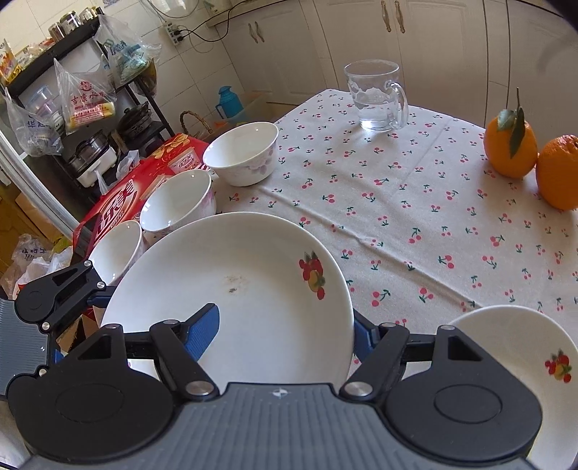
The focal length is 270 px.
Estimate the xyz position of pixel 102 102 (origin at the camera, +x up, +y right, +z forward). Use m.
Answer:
(0.656, -0.800, 0.876)

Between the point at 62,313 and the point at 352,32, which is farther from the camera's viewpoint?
the point at 352,32

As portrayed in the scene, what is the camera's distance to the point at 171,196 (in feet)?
1.163

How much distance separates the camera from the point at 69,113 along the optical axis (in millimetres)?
788

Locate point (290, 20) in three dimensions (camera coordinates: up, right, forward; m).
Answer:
(1.136, 0.049, 0.980)

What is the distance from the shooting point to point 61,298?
0.164 meters

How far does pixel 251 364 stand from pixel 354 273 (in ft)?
0.448

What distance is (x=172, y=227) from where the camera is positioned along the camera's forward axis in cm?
28.7

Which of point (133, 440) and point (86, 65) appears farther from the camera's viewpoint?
point (86, 65)

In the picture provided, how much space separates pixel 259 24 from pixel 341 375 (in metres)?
1.647

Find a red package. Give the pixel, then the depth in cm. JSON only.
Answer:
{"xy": [119, 203], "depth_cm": 55.7}

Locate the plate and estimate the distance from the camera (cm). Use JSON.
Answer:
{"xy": [235, 275], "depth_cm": 17.8}

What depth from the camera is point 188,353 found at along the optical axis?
2.80 inches

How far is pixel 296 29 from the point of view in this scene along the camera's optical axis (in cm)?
101.4

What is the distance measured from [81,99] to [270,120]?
1211 millimetres

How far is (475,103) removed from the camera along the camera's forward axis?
71.2 centimetres

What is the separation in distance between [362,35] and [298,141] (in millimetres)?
912

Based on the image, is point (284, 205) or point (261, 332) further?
point (284, 205)

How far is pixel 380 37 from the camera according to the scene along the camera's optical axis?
0.784 meters
